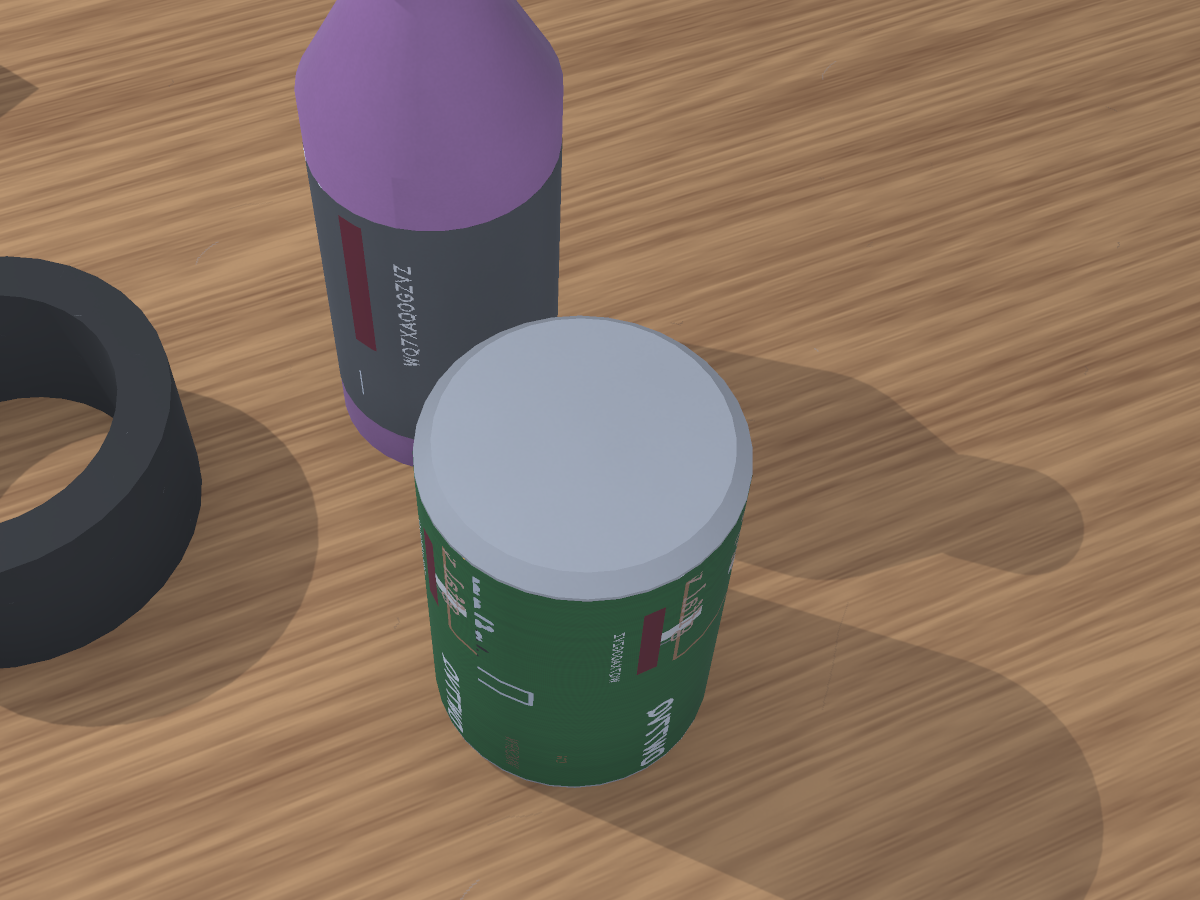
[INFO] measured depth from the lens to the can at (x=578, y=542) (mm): 327
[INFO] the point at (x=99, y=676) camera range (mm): 425
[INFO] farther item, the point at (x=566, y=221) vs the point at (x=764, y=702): point at (x=566, y=221)
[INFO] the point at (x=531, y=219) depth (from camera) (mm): 392
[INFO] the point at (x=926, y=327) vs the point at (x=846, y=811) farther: point at (x=926, y=327)
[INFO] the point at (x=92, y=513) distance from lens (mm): 397
